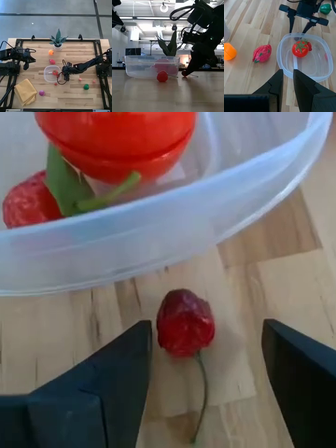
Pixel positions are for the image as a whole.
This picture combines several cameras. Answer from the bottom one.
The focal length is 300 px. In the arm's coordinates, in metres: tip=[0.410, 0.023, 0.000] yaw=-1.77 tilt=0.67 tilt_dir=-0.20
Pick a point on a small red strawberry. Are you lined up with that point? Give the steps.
Small red strawberry: at (27, 201)
Spot straight below the gripper: (210, 333)
Gap right in the image ≈ -0.057 m
Gap up in the image ≈ 0.035 m
Image right, in the arm's axes = (cos(yaw), sin(yaw)) = (cos(-1.77), sin(-1.77)) = (-0.198, -0.980)
Image up, in the arm's axes = (-sin(yaw), cos(yaw)) = (0.980, -0.198)
Move = gap right × image right + gap up × image up = -0.057 × (-0.198, -0.980) + 0.035 × (0.980, -0.198) = (0.046, 0.049) m
New position = tip + move = (0.410, 0.023) + (0.046, 0.049) = (0.456, 0.072) m
Distance to move = √(0.046² + 0.049²) = 0.067 m
Lined up (within 0.02 m)? 0.067 ≥ 0.02, so no
